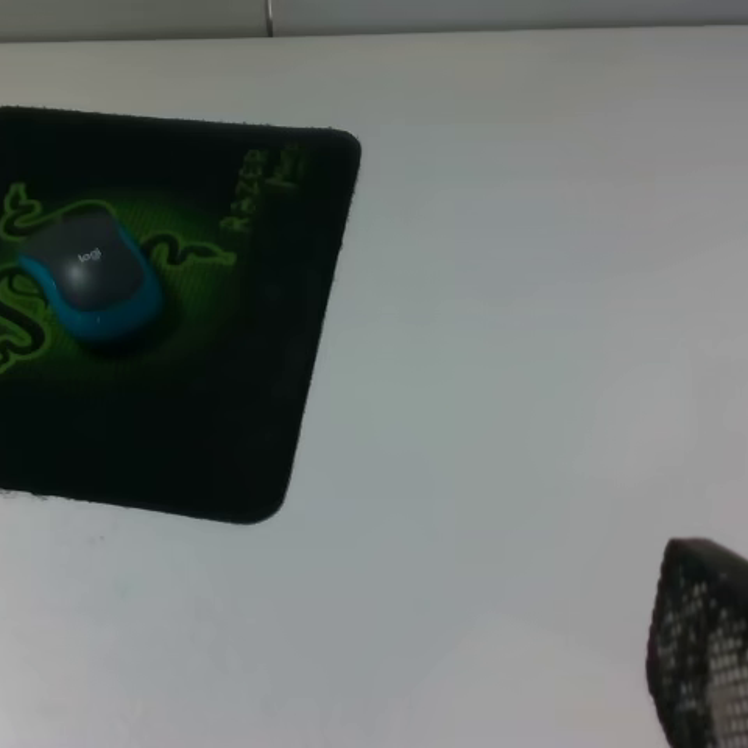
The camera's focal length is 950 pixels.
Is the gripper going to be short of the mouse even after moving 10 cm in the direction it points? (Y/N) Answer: Y
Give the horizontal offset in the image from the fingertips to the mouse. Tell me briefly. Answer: Should be 6.9 cm to the left.
